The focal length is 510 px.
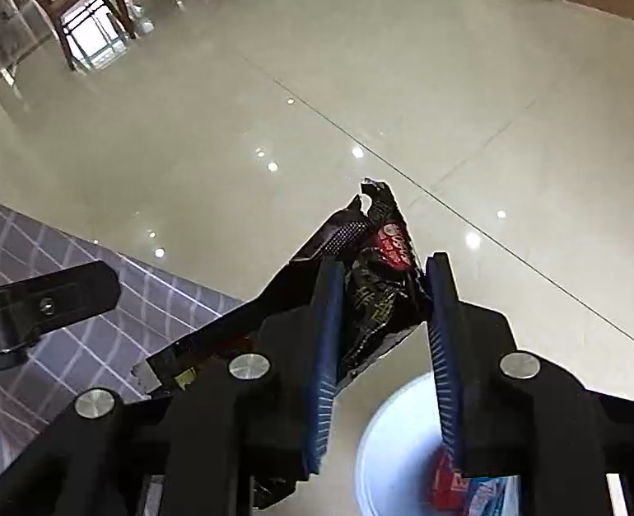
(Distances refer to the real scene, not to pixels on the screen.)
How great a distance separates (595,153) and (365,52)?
85.5 cm

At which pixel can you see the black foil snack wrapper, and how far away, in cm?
(374, 286), 12.0 cm

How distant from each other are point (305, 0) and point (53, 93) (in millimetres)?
1686

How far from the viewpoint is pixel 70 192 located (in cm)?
174.3

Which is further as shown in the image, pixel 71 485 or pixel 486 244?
pixel 486 244

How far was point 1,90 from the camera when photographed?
336.7 cm

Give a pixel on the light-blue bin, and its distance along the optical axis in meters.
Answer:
[390, 492], 0.583 meters

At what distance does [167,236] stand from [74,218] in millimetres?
512

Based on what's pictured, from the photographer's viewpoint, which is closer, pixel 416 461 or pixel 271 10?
pixel 416 461

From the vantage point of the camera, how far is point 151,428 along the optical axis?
3.14 inches

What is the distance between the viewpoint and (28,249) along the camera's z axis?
1.300 feet

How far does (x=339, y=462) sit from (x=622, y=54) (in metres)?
1.146

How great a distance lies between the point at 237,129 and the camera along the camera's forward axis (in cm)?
152.5

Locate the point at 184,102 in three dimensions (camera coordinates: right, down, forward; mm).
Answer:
(-507, -556, 1791)

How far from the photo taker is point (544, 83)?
1109mm

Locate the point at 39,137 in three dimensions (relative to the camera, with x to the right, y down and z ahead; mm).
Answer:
(-1439, -528, 2276)

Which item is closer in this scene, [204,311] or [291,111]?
[204,311]

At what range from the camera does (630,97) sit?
96.4 centimetres

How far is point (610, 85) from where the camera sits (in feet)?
3.316
